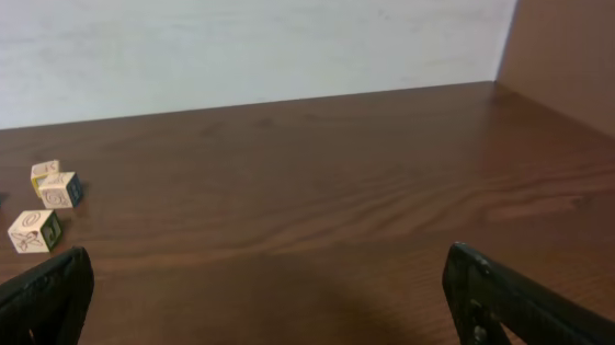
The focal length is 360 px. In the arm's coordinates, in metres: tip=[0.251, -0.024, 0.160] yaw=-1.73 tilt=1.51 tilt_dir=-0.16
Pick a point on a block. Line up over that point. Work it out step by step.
Block: at (36, 228)
Going straight down, the gripper lands: below the image
Error right in the image ≈ -0.217 m
Error up in the image ≈ 0.184 m
Image right, in the arm's axes = (cos(yaw), sin(yaw)) = (cos(-1.73), sin(-1.73)) = (-0.159, -0.987)
Image up, in the arm's axes = (-sin(yaw), cos(yaw)) = (0.987, -0.159)
Move = error right × image right + error up × image up = -0.217 × (-0.159, -0.987) + 0.184 × (0.987, -0.159) = (0.216, 0.185) m
Goal = tip + move = (0.251, -0.024) + (0.216, 0.185) = (0.467, 0.161) m
Length of the move = √(0.216² + 0.185²) = 0.284 m
Already lined up (within 0.02 m)? 0.284 ≥ 0.02, so no
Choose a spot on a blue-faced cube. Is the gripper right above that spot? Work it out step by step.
Blue-faced cube: at (60, 187)
Going straight down, the gripper lands: below the image
Error right in the image ≈ -0.226 m
Error up in the image ≈ 0.248 m
Image right, in the arm's axes = (cos(yaw), sin(yaw)) = (cos(-1.73), sin(-1.73)) = (-0.159, -0.987)
Image up, in the arm's axes = (-sin(yaw), cos(yaw)) = (0.987, -0.159)
Move = error right × image right + error up × image up = -0.226 × (-0.159, -0.987) + 0.248 × (0.987, -0.159) = (0.281, 0.184) m
Goal = tip + move = (0.251, -0.024) + (0.281, 0.184) = (0.532, 0.160) m
Length of the move = √(0.281² + 0.184²) = 0.336 m
Lined up (within 0.02 m)? 0.336 ≥ 0.02, so no
